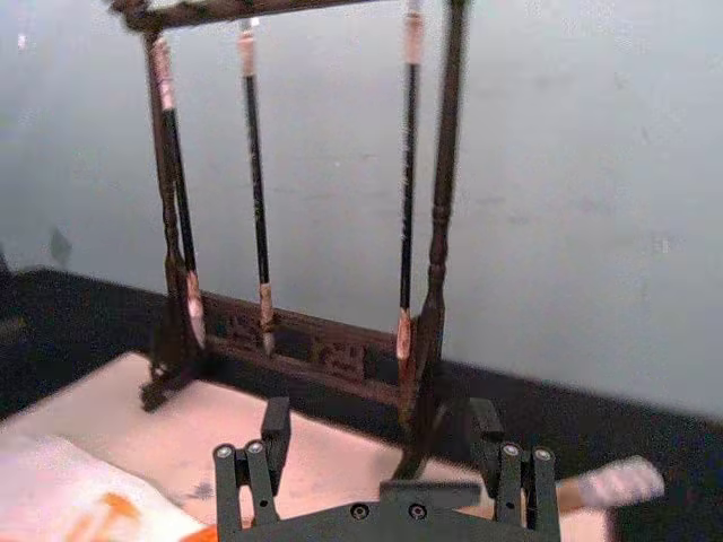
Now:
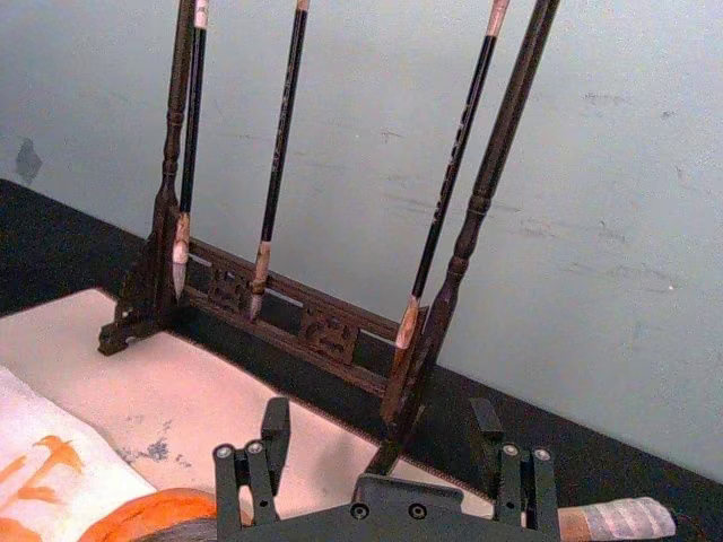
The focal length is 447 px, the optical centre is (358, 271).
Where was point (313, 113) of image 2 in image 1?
[294, 152]
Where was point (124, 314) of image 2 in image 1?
[158, 371]
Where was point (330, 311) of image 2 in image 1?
[334, 335]
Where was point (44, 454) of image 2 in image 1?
[105, 511]
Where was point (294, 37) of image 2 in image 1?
[247, 101]
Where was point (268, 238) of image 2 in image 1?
[266, 280]
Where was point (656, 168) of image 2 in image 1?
[622, 135]
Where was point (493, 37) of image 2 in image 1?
[413, 65]
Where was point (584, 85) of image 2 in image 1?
[534, 72]
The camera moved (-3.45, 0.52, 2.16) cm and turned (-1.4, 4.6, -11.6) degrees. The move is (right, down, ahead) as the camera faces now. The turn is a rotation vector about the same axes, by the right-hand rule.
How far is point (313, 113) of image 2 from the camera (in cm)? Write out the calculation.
Match in image 1: (294, 152)
Lens distortion: small
Corrected for the turn = (294, 152) rotated by (1.4, -4.6, 11.6) degrees = (284, 124)
Shift in x = 284 - 313 = -29 px
Pixels from centre = 284 - 358 = -74 px
Depth = (focal length * move right - pixels from centre * move ahead) / shift = (447 * (-3.45) - (-74) * 2.16) / (-29) = (-1542.15 - (-159.84)) / (-29) = -1382.31 / (-29) = 47.7 cm
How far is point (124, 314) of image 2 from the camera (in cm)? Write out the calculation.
Match in image 1: (158, 371)
Lens distortion: small
Corrected for the turn = (158, 371) rotated by (1.4, -4.6, 11.6) degrees = (99, 316)
Shift in x = 99 - 124 = -25 px
Pixels from centre = 99 - 358 = -259 px
Depth = (focal length * move right - pixels from centre * move ahead) / shift = (447 * (-3.45) - (-259) * 2.16) / (-25) = (-1542.15 - (-559.44)) / (-25) = -982.71 / (-25) = 39.3 cm
